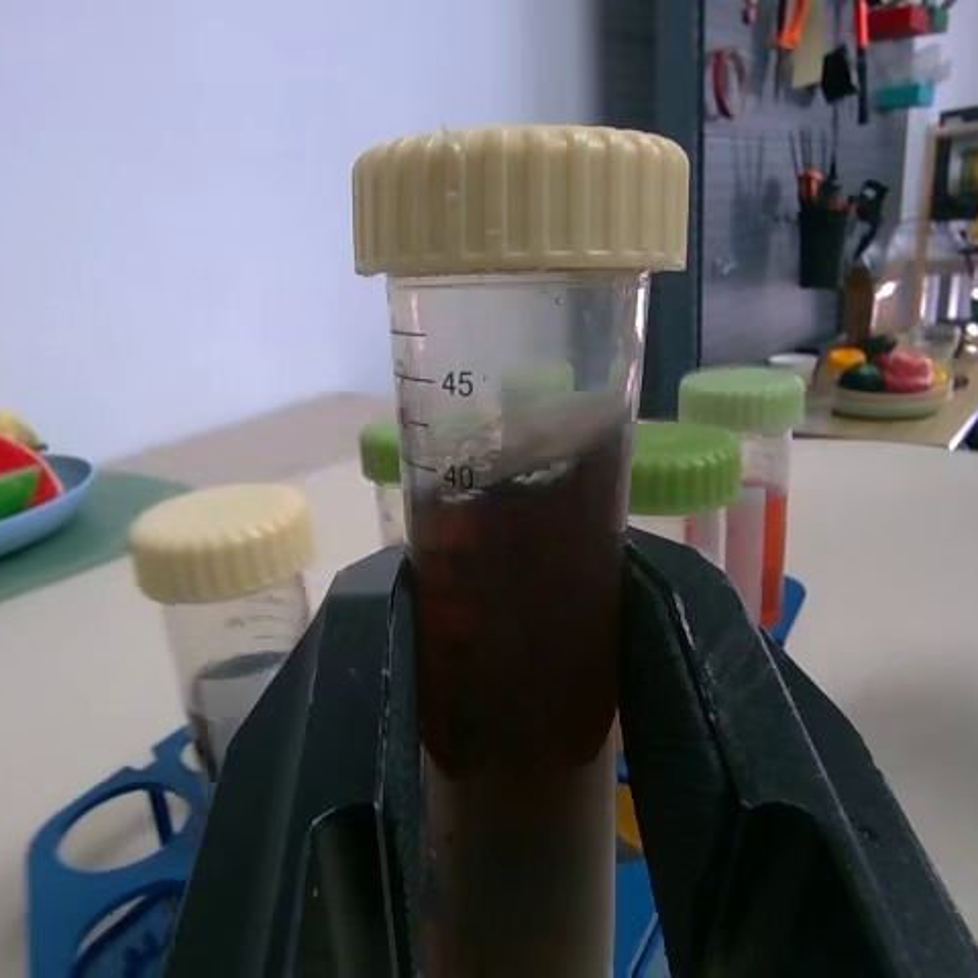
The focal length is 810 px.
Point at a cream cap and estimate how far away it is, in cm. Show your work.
Location: (229, 540)
Edge pixels: (134, 558), (311, 528)
Size in pixels = √((311 - 134)² + (558 - 528)²) = 180 px
Physical size ≈ 3.4 cm
Depth = focal length · physical size / size in pixels = 810 · 3.4 / 180 = 15.3 cm
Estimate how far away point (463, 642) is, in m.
0.084
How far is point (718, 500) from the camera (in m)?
0.170
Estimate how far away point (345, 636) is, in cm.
7.5
